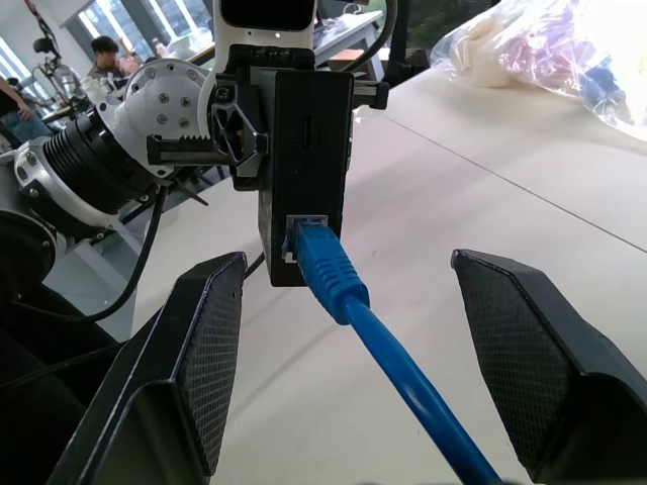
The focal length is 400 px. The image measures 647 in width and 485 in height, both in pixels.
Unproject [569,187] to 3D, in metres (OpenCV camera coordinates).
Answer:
(0.207, -0.045, 0.325)

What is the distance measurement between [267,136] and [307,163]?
0.60 inches

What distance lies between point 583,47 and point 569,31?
28 mm

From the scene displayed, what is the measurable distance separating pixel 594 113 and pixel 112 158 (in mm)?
422

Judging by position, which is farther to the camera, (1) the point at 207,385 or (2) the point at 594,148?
(2) the point at 594,148

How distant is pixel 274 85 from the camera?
0.365 feet

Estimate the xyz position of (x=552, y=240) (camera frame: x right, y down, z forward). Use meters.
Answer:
(0.172, -0.001, 0.290)

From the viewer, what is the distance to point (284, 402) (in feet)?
0.876

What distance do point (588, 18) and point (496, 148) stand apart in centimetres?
14.4

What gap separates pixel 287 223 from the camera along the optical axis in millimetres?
124

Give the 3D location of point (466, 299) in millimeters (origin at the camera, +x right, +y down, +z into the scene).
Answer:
(37, 14, 99)

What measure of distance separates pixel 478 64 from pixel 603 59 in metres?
0.166

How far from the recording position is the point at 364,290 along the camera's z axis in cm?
8.7

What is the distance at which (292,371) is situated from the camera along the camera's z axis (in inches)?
11.19

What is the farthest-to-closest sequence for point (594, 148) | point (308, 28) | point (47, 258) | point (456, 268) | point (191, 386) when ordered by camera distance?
point (594, 148) → point (47, 258) → point (308, 28) → point (456, 268) → point (191, 386)

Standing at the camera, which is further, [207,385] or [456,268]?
[456,268]

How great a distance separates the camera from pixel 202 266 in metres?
0.097

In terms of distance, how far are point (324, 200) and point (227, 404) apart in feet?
0.217

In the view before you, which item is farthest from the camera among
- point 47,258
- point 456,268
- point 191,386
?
point 47,258

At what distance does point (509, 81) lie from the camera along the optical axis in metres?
0.484

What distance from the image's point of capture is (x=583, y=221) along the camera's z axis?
291 mm

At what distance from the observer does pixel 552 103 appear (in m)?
0.424
